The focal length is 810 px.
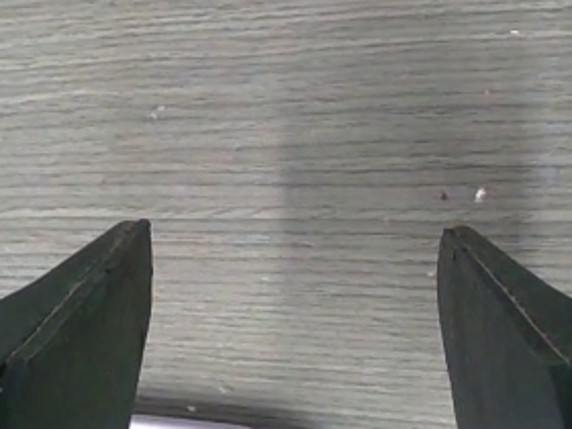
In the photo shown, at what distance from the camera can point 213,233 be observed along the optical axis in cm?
22.9

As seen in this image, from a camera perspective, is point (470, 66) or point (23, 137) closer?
point (470, 66)

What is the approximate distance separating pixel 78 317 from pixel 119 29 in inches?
5.75

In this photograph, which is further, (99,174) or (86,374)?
(99,174)

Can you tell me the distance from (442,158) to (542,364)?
12.4cm

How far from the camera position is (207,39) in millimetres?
224

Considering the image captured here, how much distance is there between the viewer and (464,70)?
0.659 feet

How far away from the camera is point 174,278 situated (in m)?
0.235

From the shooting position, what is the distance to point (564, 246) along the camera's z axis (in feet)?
0.648

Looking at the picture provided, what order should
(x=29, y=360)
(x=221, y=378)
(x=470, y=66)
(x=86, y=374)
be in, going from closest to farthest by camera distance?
(x=29, y=360) < (x=86, y=374) < (x=470, y=66) < (x=221, y=378)

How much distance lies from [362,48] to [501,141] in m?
0.044

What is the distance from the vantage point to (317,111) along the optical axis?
21.5 cm

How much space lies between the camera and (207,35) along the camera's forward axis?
22.4 cm

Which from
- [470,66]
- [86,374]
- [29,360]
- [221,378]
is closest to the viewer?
[29,360]

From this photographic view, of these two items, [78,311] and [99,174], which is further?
[99,174]

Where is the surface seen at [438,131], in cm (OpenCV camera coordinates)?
(3.9, -2.1, 20.5)

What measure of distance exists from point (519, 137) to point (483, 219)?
0.074 ft

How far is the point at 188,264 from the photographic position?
233 mm

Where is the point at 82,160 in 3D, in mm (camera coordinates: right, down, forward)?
(-61, -16, 241)

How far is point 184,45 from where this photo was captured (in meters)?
0.226

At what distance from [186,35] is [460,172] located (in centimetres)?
8.6

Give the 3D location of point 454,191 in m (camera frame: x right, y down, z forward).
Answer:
(0.043, -0.006, 0.205)

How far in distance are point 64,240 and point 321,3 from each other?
0.106m
